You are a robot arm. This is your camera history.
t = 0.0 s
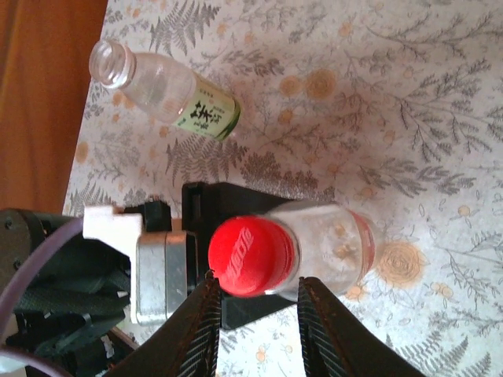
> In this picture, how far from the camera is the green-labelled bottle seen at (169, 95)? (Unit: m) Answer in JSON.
{"estimate_m": 0.301}
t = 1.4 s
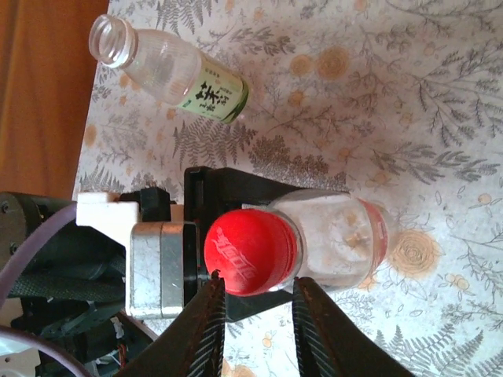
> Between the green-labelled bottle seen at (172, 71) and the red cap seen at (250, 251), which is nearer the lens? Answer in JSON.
{"estimate": "red cap"}
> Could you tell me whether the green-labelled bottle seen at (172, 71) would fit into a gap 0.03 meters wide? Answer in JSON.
{"estimate": false}
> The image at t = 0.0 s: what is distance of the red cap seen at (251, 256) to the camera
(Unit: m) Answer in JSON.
{"estimate_m": 0.109}
